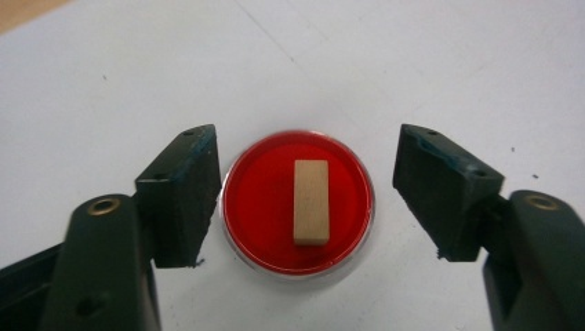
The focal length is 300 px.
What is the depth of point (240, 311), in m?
0.149
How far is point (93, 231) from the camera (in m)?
0.065
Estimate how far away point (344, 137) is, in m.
0.181
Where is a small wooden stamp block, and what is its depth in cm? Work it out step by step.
Pixel: (311, 202)
Edges: (294, 202), (327, 202)
Span in the image = 327 - 294 = 33 px
Physical span ~ 1.4 cm
Depth = focal length * physical span / span in the image = 300 * 1.4 / 33 = 12.7 cm
